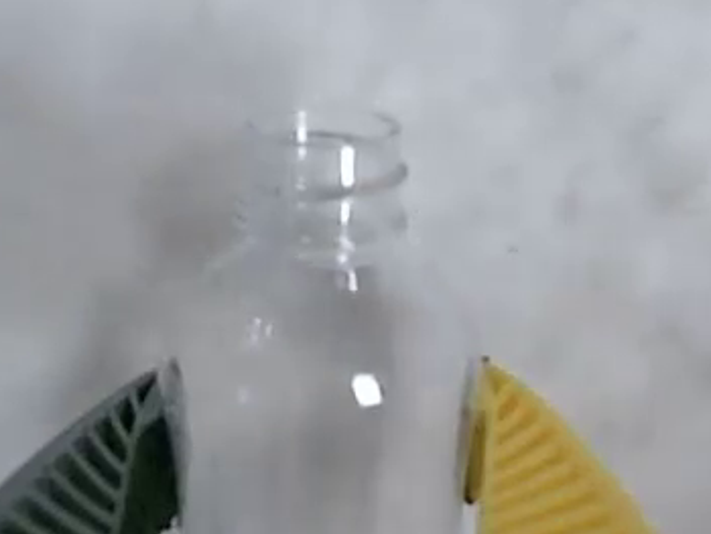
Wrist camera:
Question: Need depth of point (17, 122) from the camera. In centimetres, please.
Answer: Around 12.5 cm

Question: how far away is point (29, 11) from the camera in this shot
In centimetres, please.
Answer: Around 12.0 cm

Question: dist point (577, 331) to point (460, 260), in centimetres?
Answer: Around 2.2 cm

Question: Depth reading at point (449, 153), in centimetres?
Answer: Around 13.1 cm

